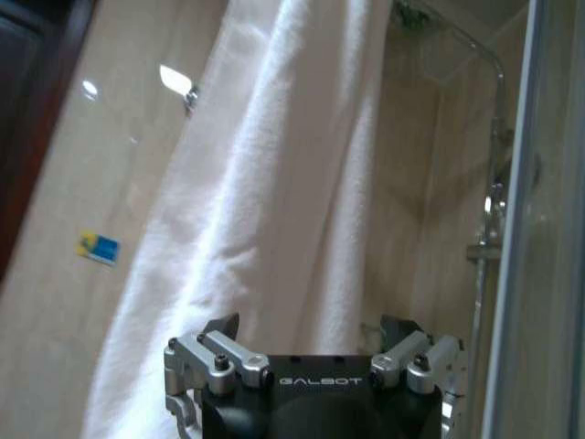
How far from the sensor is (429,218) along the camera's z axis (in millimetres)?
1118

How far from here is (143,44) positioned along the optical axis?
99.9 centimetres

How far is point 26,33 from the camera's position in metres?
0.937

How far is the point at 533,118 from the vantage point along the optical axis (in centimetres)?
35.9

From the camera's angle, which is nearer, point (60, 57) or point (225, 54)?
point (225, 54)

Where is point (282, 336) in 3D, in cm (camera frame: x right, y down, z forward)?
(-1.3, 7.7, 27.1)

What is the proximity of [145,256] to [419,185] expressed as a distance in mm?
1083

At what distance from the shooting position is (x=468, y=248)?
2.917ft

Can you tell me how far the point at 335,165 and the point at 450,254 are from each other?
822mm

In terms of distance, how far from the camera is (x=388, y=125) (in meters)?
1.160

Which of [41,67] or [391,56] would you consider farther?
[391,56]

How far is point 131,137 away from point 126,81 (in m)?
0.144

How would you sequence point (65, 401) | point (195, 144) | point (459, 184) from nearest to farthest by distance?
point (195, 144) < point (65, 401) < point (459, 184)

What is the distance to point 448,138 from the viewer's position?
1115 millimetres

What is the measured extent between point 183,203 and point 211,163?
0.041 metres

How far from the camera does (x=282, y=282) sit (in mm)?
271

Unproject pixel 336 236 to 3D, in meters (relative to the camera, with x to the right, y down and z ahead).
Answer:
(0.040, 0.010, 0.301)

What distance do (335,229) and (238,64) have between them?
166 mm

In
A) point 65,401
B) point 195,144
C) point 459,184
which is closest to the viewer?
point 195,144

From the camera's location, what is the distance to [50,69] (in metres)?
0.930

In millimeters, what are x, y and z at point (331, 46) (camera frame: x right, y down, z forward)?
(36, -140, 314)

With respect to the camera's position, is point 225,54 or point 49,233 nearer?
point 225,54

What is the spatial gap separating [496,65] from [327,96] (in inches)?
37.97
